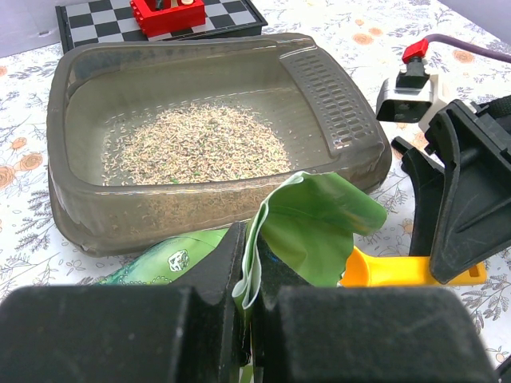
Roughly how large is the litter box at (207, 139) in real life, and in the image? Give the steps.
Real span ≈ 33.1 cm
Endpoints: (49, 154), (379, 124)
Span in the image = √((379 − 49)² + (154 − 124)²) = 331 px
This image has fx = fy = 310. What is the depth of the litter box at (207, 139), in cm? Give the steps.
Depth = focal length × real span ÷ span in the image = 310 × 33.1 ÷ 331 = 31.0 cm
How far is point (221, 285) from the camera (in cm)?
8.1
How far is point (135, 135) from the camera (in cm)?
41.8
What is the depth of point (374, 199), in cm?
39.2
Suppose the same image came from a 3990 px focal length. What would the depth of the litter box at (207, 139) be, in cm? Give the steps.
Depth = focal length × real span ÷ span in the image = 3990 × 33.1 ÷ 331 = 399.0 cm
